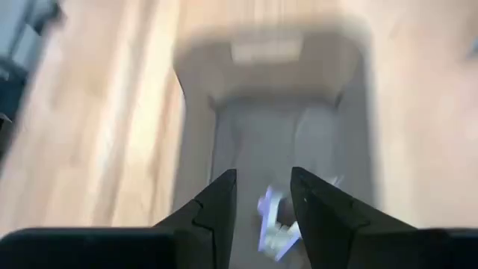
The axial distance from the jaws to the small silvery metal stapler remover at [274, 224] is 6.8 cm.
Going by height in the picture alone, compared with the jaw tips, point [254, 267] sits lower.
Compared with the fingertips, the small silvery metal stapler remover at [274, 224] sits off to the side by 1.8 cm right.
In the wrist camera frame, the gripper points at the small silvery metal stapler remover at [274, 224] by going down.
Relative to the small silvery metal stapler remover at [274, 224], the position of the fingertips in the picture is higher.
